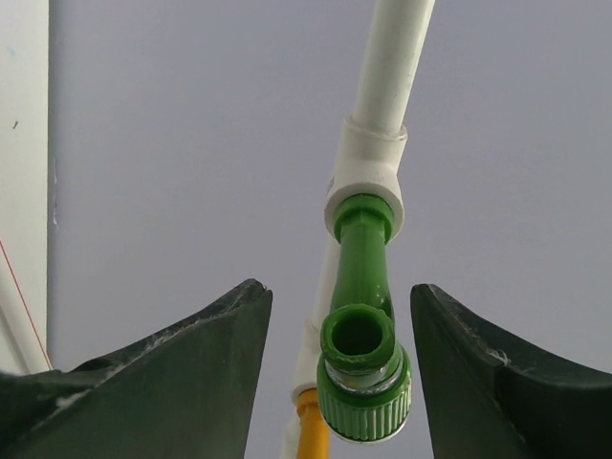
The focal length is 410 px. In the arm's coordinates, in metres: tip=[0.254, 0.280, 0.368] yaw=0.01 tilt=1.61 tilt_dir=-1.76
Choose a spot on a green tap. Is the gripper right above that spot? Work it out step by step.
Green tap: pixel (363, 363)
Spot straight below the gripper: (340, 278)
Offset right in the image ≈ 0.024 m
Offset up in the image ≈ 0.034 m (measured parallel to the ground, though from here the point appears below the landing spot)
Image right, in the arm's axes = (cos(yaw), sin(yaw)) = (cos(0.01), sin(0.01)) = (1.000, 0.010)
Image up, in the arm's axes = (-sin(yaw), cos(yaw)) = (-0.010, 1.000)
Move = offset right × image right + offset up × image up = 0.024 × (1.000, 0.010) + 0.034 × (-0.010, 1.000) = (0.024, 0.034) m
Target = tip + move = (0.254, 0.280) + (0.024, 0.034) = (0.278, 0.314) m
Distance to move = √(0.024² + 0.034²) = 0.042 m
Lined up (within 0.02 m)? 0.042 ≥ 0.02, so no
